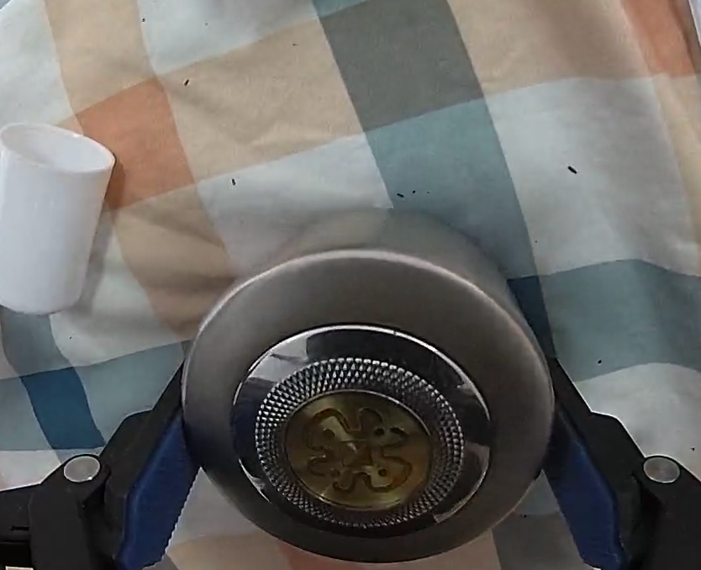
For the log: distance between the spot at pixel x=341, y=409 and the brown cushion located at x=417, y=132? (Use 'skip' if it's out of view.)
skip
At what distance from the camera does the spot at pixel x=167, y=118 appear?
4.6 in
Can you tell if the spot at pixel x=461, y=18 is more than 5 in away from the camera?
nope
